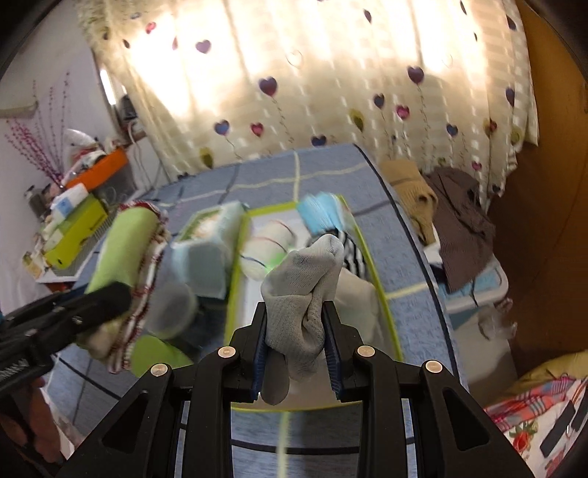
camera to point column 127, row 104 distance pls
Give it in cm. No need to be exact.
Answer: 57 centimeters or so.
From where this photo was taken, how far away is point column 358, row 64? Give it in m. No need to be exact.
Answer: It's about 0.43 meters away.
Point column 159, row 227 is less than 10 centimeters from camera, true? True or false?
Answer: False.
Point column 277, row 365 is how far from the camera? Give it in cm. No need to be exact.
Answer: It's roughly 10 centimeters from the lens.
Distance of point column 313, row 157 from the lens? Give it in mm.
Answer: Around 543 millimeters.
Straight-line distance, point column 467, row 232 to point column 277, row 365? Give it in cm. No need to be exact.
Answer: Best guess: 70 centimeters.
